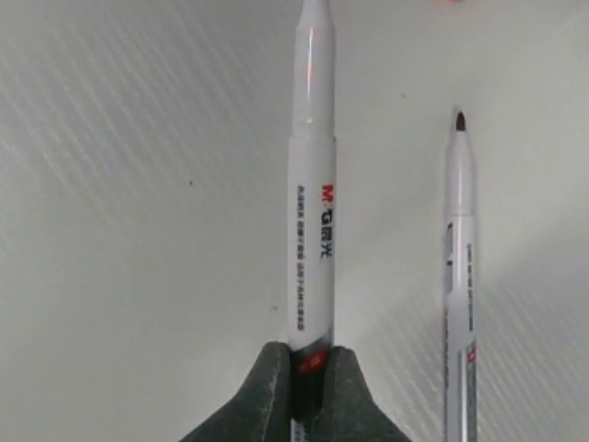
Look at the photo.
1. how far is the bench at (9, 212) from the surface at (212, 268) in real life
My estimate is 6.5 centimeters.
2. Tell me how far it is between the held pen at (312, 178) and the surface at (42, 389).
Just about 13.2 centimeters.
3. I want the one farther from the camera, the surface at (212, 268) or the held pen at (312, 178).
I think the surface at (212, 268).
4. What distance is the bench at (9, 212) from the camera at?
21.4 centimeters from the camera.
